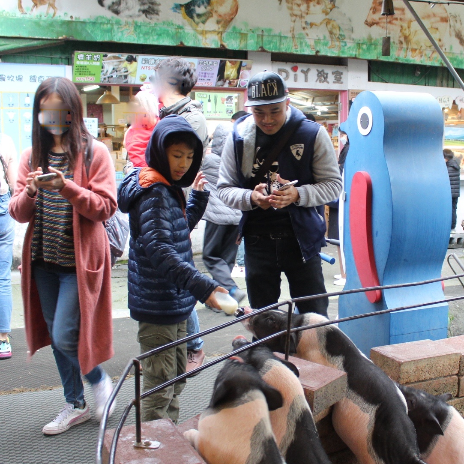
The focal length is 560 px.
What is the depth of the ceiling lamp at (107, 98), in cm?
857.8
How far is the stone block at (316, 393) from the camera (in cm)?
219.5
